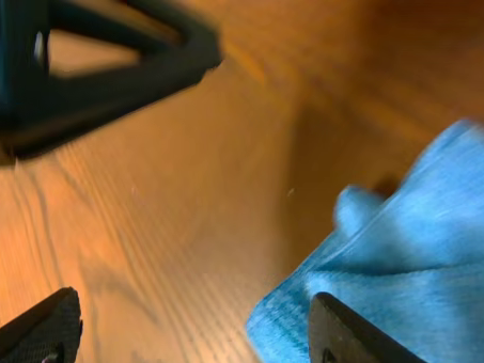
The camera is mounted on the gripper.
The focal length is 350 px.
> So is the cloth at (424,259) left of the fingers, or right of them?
That's right.
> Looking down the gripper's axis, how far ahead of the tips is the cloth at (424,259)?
3.9 centimetres along the approach axis.
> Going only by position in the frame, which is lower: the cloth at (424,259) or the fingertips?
The fingertips are lower in the frame.
